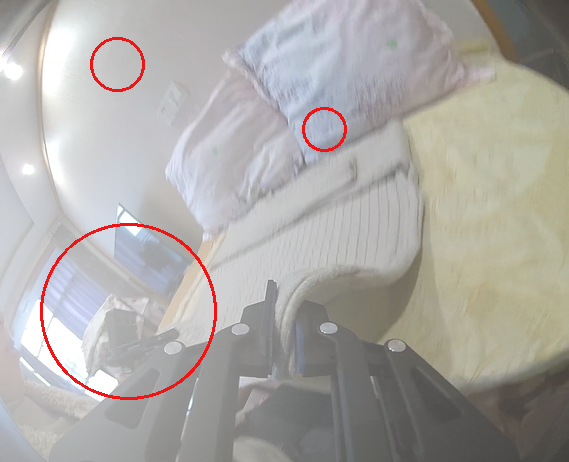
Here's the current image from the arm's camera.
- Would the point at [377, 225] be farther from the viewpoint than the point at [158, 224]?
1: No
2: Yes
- 1
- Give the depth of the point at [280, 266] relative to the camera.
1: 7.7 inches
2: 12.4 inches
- 2
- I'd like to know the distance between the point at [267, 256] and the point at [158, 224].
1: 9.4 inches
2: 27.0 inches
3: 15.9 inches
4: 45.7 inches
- 4
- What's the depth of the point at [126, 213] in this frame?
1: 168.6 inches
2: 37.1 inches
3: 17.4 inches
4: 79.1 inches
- 2
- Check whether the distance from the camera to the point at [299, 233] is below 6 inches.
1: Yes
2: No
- 2
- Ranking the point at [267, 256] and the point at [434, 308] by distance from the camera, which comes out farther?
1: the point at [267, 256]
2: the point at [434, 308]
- 1
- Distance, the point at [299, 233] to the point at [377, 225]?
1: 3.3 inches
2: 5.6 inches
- 2
